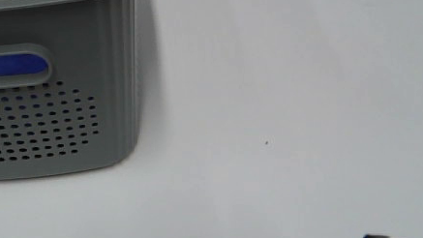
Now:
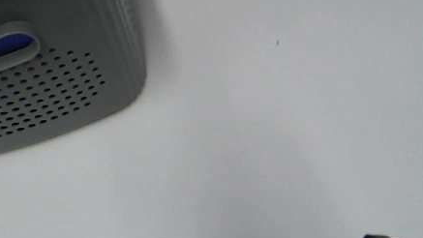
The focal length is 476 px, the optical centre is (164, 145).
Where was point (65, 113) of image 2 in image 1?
[50, 155]
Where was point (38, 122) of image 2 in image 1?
[20, 156]
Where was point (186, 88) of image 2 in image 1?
[172, 163]
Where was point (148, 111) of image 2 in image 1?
[131, 175]
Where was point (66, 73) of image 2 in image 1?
[65, 111]
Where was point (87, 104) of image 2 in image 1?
[74, 151]
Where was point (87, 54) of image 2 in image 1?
[91, 98]
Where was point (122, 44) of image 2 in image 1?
[125, 99]
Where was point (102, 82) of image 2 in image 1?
[95, 132]
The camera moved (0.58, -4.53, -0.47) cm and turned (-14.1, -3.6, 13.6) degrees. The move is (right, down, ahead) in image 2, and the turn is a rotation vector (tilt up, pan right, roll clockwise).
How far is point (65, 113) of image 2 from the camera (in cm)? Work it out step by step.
In image 1: (50, 155)
Lens distortion: small
With the camera's turn undone = (50, 155) rotated by (14.1, 3.6, -13.6) degrees = (71, 61)
Shift in y = 61 - 113 = -52 px
Pixels from centre = 61 - 145 = -84 px
Depth = (focal length * move down - pixels from centre * move ahead) / shift = (476 * (-4.53) - (-84) * (-0.47)) / (-52) = (-2156.28 - 39.48) / (-52) = -2195.76 / (-52) = 42.2 cm
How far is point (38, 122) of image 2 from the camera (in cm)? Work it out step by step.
In image 1: (20, 156)
Lens distortion: small
With the camera's turn undone = (20, 156) rotated by (14.1, 3.6, -13.6) degrees = (43, 70)
Shift in y = 70 - 122 = -52 px
Pixels from centre = 70 - 145 = -75 px
Depth = (focal length * move down - pixels from centre * move ahead) / shift = (476 * (-4.53) - (-75) * (-0.47)) / (-52) = (-2156.28 - 35.25) / (-52) = -2191.53 / (-52) = 42.1 cm
